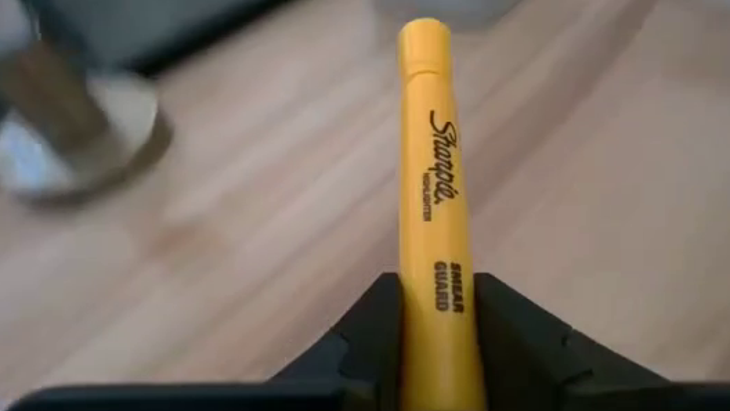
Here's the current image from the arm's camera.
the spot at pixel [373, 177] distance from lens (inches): 9.5
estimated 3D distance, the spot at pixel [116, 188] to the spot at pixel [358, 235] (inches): 6.1
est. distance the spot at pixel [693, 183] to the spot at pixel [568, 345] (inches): 7.2
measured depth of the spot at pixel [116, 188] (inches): 10.7
